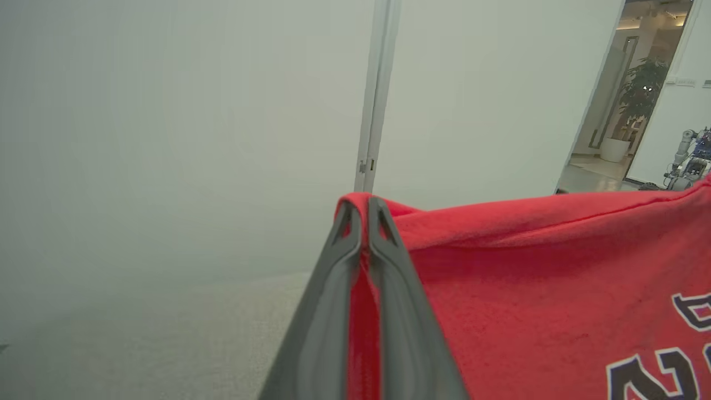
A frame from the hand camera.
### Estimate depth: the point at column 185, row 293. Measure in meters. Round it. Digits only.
0.40

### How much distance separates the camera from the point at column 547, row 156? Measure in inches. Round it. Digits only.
41

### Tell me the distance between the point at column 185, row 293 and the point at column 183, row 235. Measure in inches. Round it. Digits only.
10

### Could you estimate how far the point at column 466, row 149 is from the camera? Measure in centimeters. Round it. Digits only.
87

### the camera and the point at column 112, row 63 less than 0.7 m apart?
Yes.

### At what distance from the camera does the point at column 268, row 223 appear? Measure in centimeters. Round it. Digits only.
68

